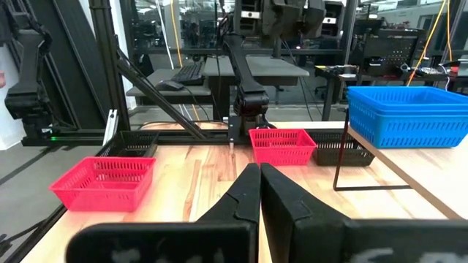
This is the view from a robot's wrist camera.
Does the part of the blue basket at (405, 117) lie within pixel columns 0 to width / 2?

no

Which side edge, right or left, would the blue basket at (405, 117) leave the frame through if it took the longest horizontal path out?

left

